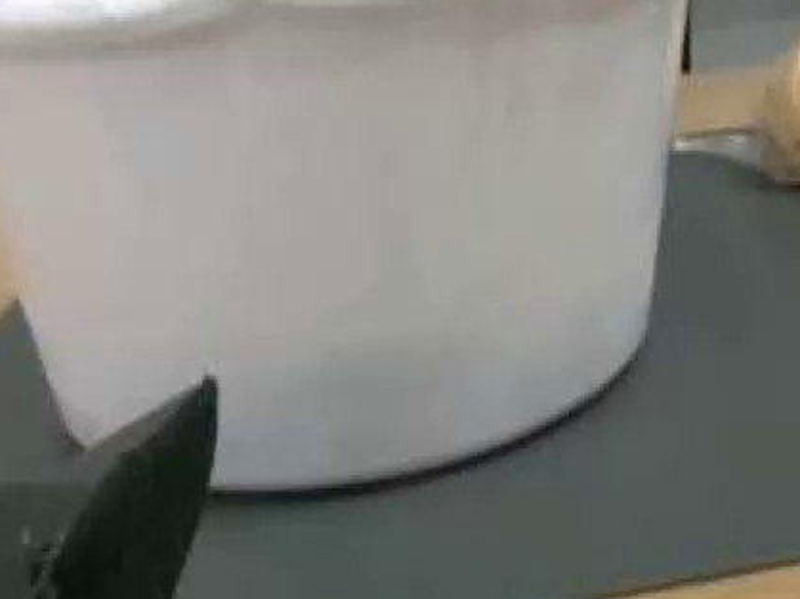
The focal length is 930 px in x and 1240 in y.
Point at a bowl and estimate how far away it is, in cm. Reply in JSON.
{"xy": [317, 197], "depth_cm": 20.0}
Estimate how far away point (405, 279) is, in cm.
21.2
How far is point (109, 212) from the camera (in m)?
0.21
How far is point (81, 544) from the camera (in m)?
0.10
